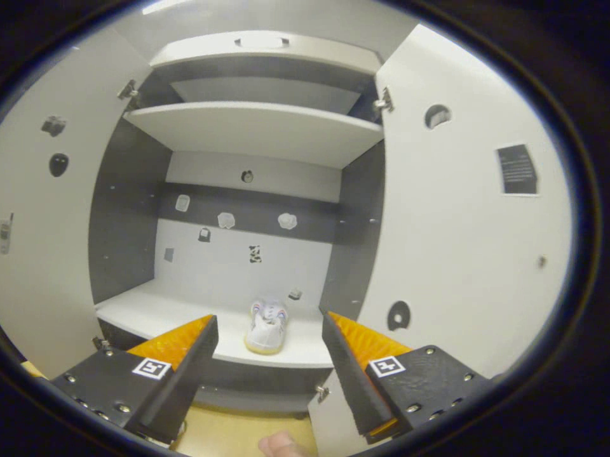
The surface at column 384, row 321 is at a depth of 20.4 cm.
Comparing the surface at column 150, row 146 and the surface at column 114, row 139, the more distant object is the surface at column 150, row 146.
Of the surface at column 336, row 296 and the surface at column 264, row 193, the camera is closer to the surface at column 336, row 296.
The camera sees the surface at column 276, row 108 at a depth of 27.0 cm.
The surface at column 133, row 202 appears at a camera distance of 33.4 cm.
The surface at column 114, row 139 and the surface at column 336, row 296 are 58.3 cm apart.
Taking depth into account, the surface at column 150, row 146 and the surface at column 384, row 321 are 59.3 cm apart.
